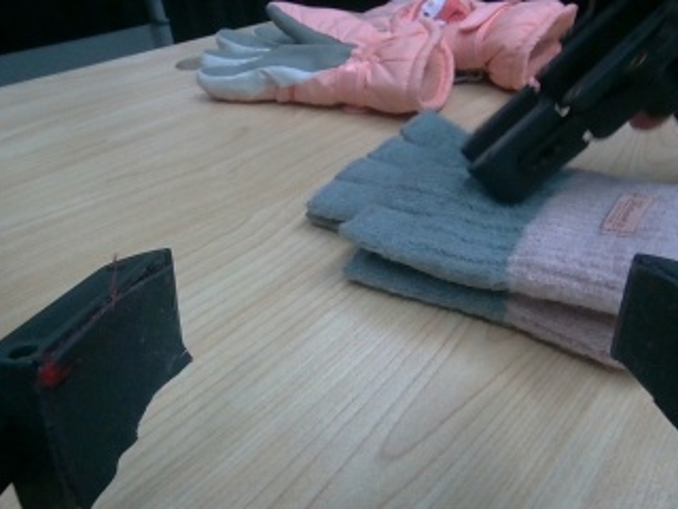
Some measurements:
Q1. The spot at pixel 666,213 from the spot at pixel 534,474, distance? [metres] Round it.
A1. 0.10 metres

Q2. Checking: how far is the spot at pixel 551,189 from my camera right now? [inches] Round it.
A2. 7 inches

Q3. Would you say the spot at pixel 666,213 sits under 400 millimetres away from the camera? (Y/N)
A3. Y

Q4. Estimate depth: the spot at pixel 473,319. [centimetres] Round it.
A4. 17 centimetres

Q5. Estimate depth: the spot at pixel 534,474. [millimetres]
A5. 125 millimetres

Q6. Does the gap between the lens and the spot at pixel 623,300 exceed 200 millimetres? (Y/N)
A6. N

